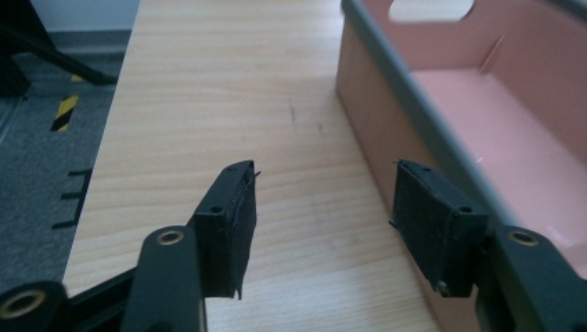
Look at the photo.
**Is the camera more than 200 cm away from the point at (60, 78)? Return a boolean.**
false

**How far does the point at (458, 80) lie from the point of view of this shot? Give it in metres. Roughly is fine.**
approx. 0.30 m

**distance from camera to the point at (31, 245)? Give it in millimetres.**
approx. 679 mm

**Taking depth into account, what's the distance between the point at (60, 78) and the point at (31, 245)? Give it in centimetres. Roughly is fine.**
approx. 66 cm

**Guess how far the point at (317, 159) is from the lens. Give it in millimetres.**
approx. 228 mm

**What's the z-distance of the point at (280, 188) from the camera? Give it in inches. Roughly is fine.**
approx. 8 in

